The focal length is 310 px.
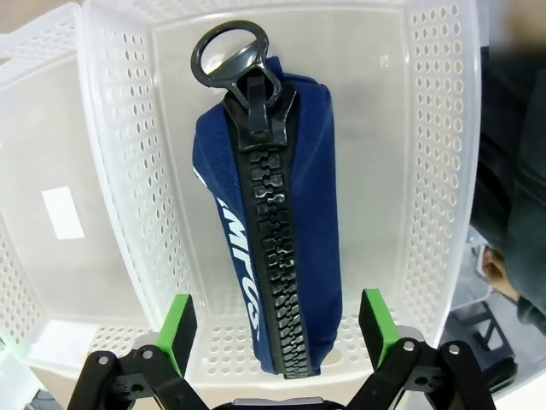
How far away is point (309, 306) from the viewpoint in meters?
0.18

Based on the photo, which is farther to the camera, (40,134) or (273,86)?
(40,134)

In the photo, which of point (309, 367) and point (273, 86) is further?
point (309, 367)

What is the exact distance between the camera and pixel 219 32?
14.1 cm

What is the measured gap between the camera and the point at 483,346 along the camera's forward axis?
1272mm

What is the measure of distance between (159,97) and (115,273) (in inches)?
6.62

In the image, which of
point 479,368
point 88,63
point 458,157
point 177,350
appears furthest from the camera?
point 458,157

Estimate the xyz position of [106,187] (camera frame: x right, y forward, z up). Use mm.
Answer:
(-93, 155, 12)

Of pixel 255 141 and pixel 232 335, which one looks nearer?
pixel 255 141

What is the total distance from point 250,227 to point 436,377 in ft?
0.32

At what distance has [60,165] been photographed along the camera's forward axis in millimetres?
221

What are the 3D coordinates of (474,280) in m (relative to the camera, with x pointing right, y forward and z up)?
(1.035, 1.339, -0.364)

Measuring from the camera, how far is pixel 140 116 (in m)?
0.18

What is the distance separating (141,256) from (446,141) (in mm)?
209

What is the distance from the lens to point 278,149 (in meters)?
0.13

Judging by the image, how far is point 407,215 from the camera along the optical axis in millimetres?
244

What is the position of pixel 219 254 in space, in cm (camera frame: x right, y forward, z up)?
(-4.6, 25.7, -3.8)

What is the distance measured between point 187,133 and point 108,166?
0.08 metres

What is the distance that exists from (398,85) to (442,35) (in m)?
0.06

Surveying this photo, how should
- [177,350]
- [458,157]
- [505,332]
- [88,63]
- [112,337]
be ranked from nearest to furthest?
[177,350], [88,63], [458,157], [112,337], [505,332]

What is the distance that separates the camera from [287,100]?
134 mm

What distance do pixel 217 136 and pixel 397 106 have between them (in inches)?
5.69

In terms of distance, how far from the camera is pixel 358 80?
204 millimetres
